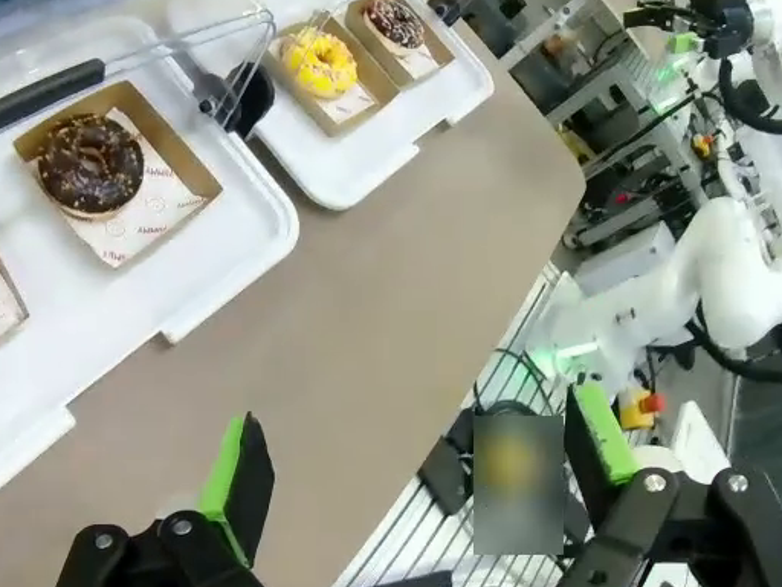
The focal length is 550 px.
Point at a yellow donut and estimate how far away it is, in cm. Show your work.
Position in the image: (319, 60)
Opposite edges: (298, 34), (343, 92)
Apparent span = √((343 − 298)² + (92 − 34)²) = 73 px
Physical span ≈ 8.6 cm
Depth = focal length × physical span ÷ apparent span = 550 × 8.6 ÷ 73 = 64.8 cm
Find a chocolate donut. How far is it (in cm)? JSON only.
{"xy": [92, 162], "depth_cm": 42.3}
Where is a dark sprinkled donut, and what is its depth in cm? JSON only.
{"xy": [390, 17], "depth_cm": 72.8}
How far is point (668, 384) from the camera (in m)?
2.40
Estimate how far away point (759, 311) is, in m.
0.60
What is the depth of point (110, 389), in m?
0.39
